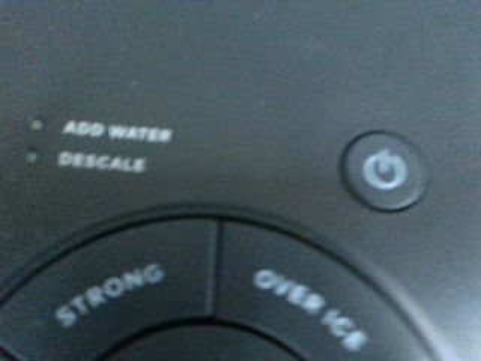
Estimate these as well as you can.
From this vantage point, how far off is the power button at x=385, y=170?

It's roughly 7 centimeters from the lens.

